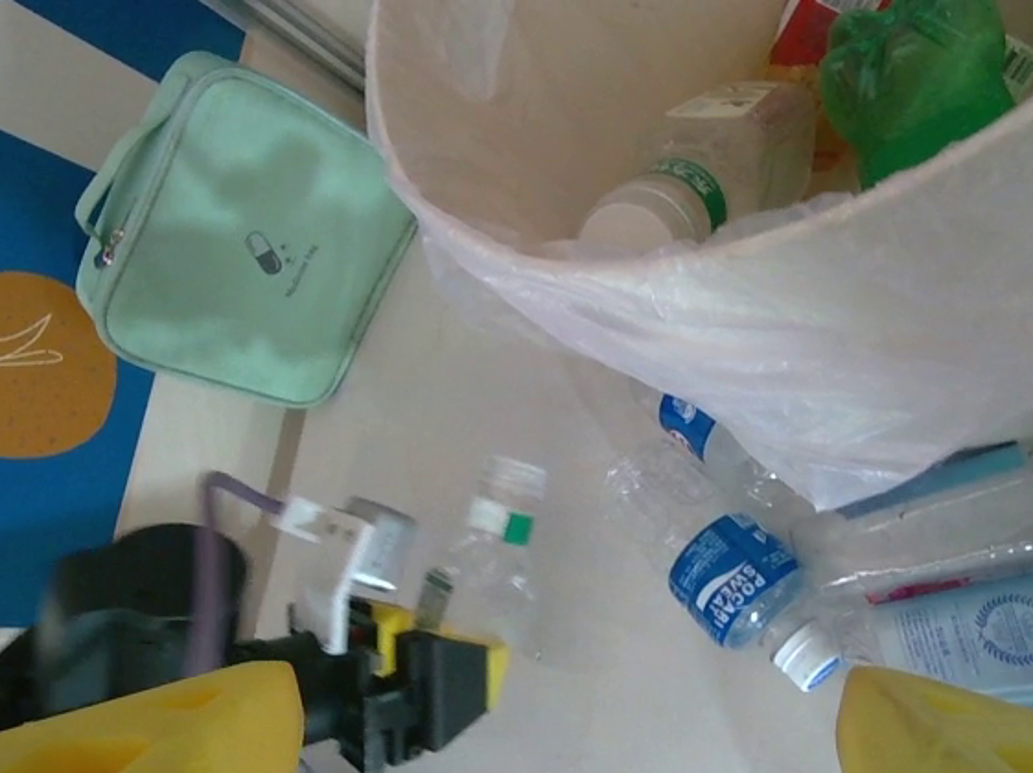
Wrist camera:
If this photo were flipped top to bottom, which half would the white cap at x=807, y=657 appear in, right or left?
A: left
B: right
B

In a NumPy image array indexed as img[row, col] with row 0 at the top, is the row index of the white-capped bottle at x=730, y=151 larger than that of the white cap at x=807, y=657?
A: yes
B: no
B

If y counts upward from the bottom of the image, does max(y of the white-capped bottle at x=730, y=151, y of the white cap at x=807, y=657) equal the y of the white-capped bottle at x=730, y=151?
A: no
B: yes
B

